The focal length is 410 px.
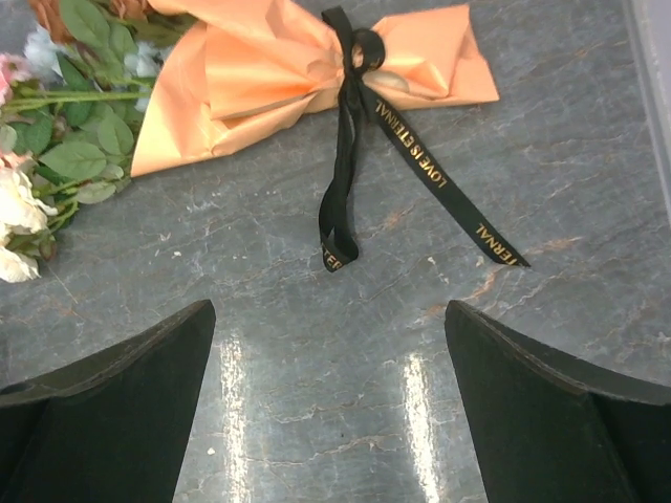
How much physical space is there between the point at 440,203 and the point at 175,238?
284 mm

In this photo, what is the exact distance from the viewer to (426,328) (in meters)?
0.402

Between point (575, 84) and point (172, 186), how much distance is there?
447 millimetres

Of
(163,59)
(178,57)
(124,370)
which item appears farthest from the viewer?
(163,59)

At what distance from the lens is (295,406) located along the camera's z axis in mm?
401

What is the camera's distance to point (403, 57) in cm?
39.1

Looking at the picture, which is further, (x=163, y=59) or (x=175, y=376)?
(x=163, y=59)

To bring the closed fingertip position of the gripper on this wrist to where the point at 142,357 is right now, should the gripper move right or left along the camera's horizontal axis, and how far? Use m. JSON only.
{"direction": "left", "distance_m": 0.042}

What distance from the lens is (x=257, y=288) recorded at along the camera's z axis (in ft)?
1.393

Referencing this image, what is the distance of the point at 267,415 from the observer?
402mm

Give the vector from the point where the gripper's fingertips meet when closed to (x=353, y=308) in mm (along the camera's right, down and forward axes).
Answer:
(22, 35, 263)

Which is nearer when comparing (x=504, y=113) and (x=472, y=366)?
(x=472, y=366)

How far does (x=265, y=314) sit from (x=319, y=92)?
23.0 centimetres

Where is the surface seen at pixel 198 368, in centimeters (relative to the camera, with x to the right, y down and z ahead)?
(-4.4, 3.8, 13.3)

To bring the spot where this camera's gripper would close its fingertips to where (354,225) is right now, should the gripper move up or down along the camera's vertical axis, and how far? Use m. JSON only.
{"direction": "up", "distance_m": 0.048}

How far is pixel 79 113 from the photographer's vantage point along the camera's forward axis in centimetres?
43.0

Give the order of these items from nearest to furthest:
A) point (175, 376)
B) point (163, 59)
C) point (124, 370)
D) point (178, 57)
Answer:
point (124, 370), point (175, 376), point (178, 57), point (163, 59)

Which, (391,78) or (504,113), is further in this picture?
(504,113)

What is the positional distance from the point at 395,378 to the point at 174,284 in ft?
0.815

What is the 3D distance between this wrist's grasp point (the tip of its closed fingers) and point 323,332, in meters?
0.268

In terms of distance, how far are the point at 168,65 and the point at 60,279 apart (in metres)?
0.260

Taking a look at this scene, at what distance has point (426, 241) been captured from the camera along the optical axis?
0.416 meters

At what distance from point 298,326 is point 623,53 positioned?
1.464ft

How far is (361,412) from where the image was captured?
0.394 metres

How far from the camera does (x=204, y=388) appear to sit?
0.412m

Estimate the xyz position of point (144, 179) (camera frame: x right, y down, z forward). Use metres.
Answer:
(-0.213, -0.082, 0.457)

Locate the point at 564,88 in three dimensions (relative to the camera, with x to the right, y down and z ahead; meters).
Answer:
(0.244, -0.174, 0.429)
